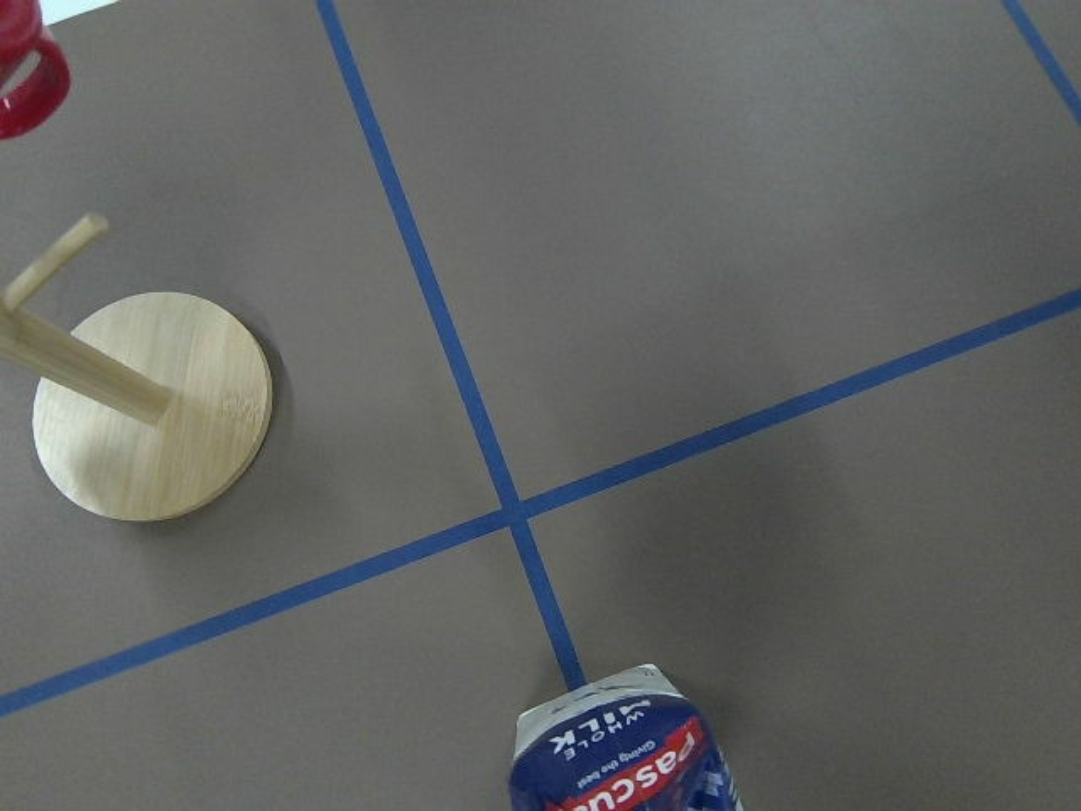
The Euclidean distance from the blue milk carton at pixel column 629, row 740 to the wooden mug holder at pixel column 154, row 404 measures 30.0 centimeters.
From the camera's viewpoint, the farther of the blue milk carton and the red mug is the blue milk carton.
